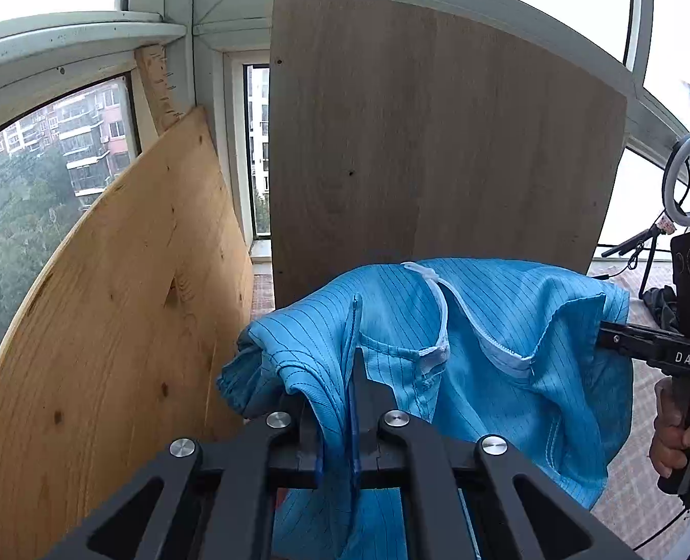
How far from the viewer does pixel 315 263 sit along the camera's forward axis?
411mm

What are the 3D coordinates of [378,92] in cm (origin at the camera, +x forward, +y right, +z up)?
(28.8, 3.6, 19.6)

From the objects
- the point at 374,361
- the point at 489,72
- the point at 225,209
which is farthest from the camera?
the point at 225,209

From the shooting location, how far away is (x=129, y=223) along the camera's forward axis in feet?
0.575

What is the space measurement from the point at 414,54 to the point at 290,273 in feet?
1.021

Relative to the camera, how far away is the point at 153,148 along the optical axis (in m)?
0.208

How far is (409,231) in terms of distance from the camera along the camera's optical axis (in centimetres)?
39.2

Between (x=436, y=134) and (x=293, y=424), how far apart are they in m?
0.337

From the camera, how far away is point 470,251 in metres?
0.409

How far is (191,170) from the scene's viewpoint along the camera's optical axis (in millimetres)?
282

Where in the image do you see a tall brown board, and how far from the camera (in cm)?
(421, 158), 33.6 cm

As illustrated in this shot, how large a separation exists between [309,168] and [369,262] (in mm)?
148

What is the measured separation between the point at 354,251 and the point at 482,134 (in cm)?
22.0

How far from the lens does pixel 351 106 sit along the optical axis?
11.63 inches

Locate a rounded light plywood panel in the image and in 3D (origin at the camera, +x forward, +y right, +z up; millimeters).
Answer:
(114, 311), at (151, -137, -20)

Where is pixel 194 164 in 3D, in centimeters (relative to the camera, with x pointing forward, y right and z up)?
(29.2, -16.0, 12.2)

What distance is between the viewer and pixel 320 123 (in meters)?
0.305

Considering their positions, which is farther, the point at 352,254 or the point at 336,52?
the point at 352,254

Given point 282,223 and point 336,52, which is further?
point 282,223

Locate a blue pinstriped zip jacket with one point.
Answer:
(487, 337)
